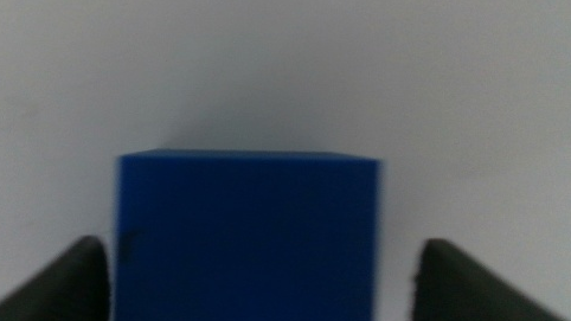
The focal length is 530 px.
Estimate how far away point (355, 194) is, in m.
0.100
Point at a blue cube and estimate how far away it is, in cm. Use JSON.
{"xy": [248, 223], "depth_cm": 9.9}
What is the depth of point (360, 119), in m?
0.152
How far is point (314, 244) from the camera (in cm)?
9.9
